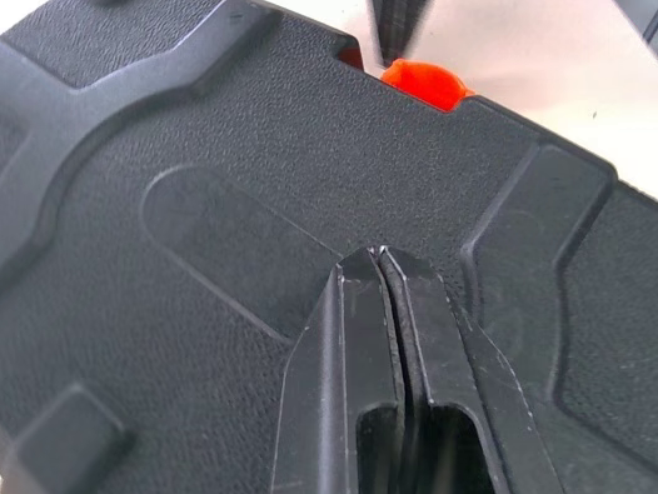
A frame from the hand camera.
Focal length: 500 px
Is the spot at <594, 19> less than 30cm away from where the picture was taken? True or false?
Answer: True
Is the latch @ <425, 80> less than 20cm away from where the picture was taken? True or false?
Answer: True
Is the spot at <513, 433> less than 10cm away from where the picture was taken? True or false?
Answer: True
